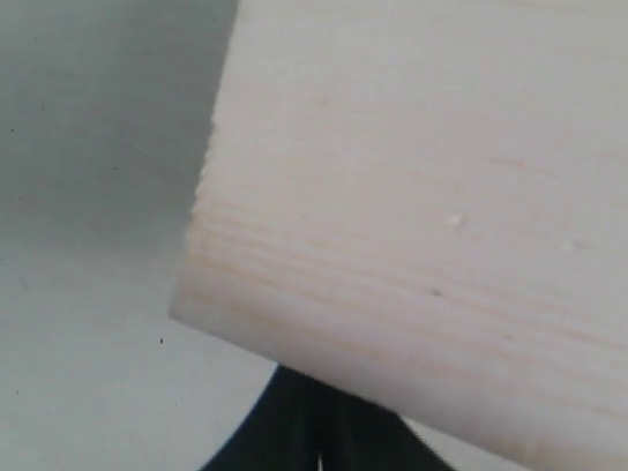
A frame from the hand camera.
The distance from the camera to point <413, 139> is 81 mm.
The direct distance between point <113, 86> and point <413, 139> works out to 164 mm.
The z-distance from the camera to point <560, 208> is 75 mm.
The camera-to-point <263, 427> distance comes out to 84 mm.
